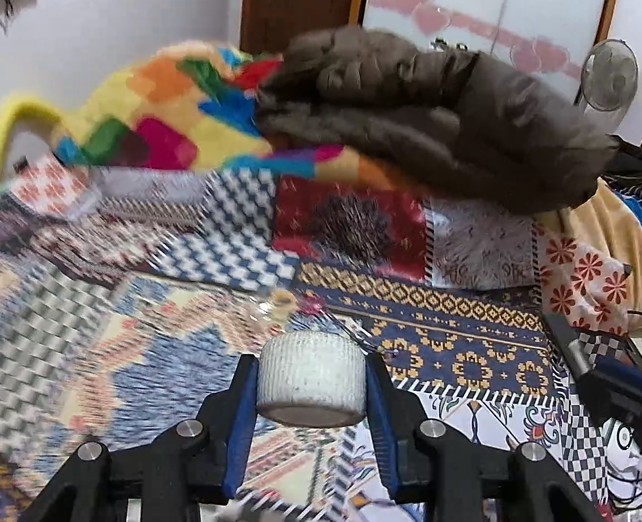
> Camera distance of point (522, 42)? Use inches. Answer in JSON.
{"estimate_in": 56.4}
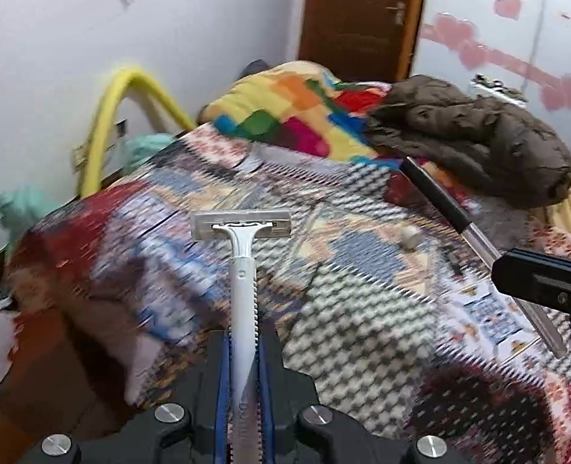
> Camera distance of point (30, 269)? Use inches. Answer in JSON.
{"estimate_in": 20.1}
